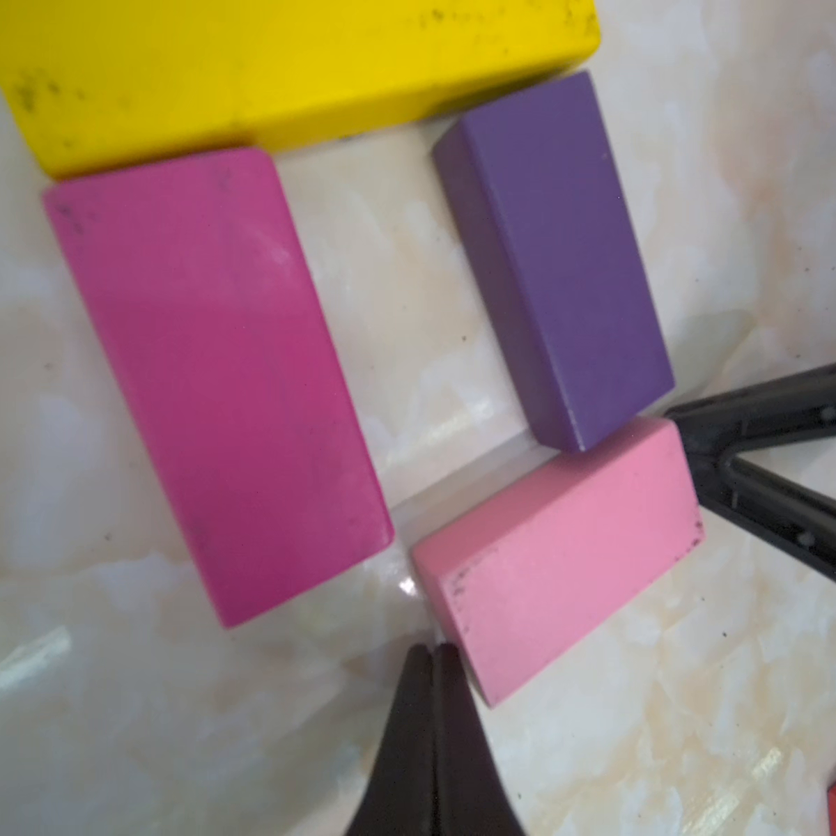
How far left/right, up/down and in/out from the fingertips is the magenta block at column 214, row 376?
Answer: left: 30 mm / up: 63 mm / back: 3 mm
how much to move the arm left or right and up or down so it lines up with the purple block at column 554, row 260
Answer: right: 21 mm / up: 72 mm
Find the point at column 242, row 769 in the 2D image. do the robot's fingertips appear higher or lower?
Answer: higher
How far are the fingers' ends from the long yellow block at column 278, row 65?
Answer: 101 mm
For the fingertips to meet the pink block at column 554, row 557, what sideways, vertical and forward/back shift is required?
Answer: right: 23 mm / up: 24 mm / forward: 5 mm
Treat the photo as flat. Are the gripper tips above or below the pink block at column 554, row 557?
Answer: below
